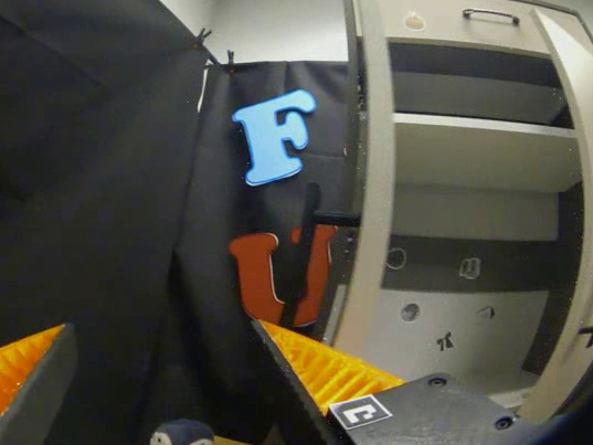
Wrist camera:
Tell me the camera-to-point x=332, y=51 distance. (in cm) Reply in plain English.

Looks like 164.9 cm.

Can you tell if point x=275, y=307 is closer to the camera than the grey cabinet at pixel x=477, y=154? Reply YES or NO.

NO

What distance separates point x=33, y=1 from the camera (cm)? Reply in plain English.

Maybe 38.0 cm.

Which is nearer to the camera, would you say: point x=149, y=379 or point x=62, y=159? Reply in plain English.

Point x=62, y=159 sits closer.

